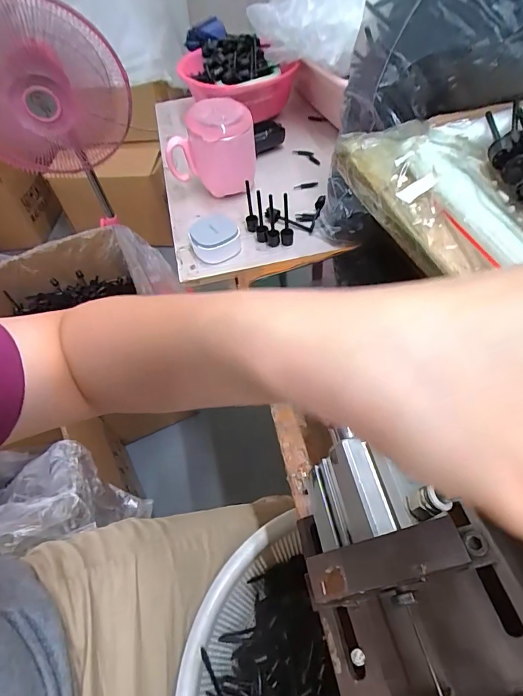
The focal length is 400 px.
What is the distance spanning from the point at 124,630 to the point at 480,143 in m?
0.501

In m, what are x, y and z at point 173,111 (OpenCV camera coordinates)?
(-0.149, -0.402, 0.685)

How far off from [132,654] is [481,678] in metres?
0.309

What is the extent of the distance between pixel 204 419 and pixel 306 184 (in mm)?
739

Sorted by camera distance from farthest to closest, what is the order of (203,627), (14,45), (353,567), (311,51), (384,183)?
(14,45), (311,51), (203,627), (384,183), (353,567)

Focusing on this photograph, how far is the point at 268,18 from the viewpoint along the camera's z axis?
0.528 m

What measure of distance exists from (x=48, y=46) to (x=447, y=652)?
100.8cm

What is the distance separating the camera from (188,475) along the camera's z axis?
1.095 m

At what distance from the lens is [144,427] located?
3.631 ft

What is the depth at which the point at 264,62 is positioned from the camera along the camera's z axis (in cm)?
59.9

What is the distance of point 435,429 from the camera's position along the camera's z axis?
8.6 cm

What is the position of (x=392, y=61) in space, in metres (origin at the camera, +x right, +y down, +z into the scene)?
(0.108, -0.236, 0.329)

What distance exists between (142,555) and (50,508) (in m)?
0.225

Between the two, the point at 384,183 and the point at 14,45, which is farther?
the point at 14,45

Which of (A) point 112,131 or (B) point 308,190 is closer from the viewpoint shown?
(B) point 308,190

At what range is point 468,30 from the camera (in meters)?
0.308

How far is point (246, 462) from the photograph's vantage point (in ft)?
3.516

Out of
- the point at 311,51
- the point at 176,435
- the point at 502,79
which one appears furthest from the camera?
the point at 176,435

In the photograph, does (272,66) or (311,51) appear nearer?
(311,51)

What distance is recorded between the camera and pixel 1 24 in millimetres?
763

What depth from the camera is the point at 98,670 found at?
345mm

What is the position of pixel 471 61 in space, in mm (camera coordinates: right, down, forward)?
(161, -219, 304)

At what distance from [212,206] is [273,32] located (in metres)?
0.264
